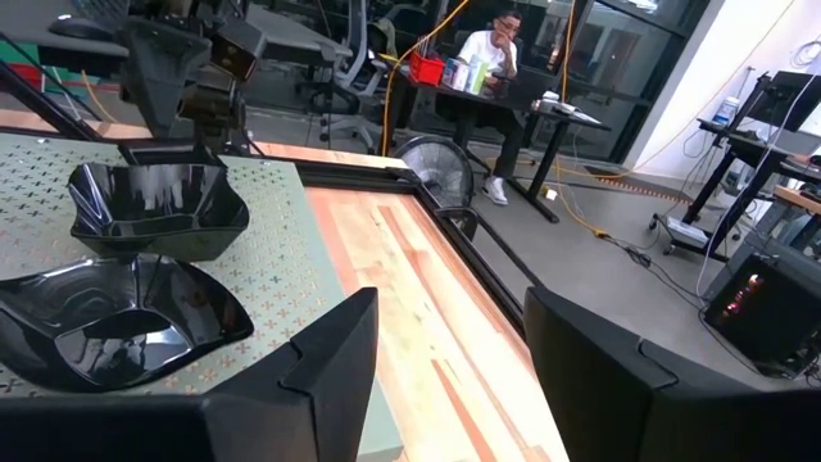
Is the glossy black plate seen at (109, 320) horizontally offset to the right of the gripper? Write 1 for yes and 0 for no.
0
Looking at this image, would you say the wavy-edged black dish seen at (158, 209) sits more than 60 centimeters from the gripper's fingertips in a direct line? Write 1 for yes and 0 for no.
0
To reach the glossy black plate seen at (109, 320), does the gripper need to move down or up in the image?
down
